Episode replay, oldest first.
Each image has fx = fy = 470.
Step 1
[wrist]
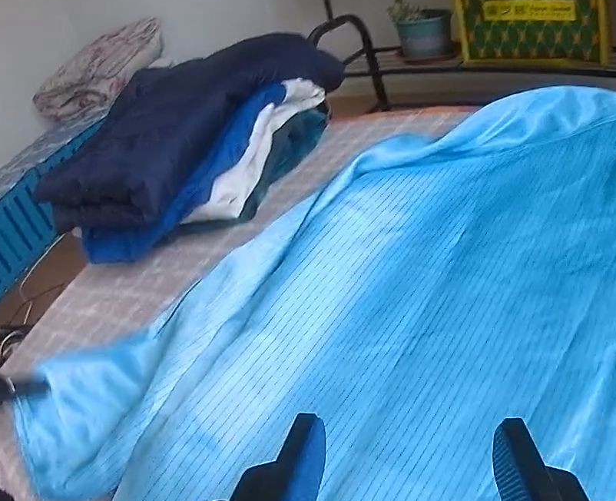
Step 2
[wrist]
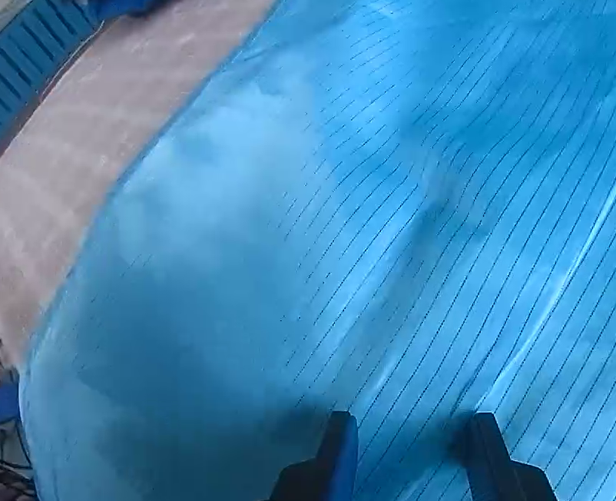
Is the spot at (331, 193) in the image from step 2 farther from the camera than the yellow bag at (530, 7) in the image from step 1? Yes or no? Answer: no
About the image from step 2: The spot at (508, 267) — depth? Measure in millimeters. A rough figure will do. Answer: 130 millimeters
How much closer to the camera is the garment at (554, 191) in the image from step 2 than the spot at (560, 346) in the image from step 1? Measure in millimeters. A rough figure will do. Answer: 105 millimeters
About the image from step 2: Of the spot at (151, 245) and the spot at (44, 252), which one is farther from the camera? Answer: the spot at (44, 252)
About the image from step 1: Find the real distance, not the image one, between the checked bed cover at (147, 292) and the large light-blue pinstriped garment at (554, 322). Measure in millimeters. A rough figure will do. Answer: 407 millimeters
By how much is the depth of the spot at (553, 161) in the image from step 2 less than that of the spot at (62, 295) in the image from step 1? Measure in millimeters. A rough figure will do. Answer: 483 millimeters
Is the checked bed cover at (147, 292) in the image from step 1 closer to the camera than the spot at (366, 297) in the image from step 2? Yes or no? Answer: no
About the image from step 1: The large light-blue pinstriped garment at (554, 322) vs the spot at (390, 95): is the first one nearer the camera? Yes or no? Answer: yes
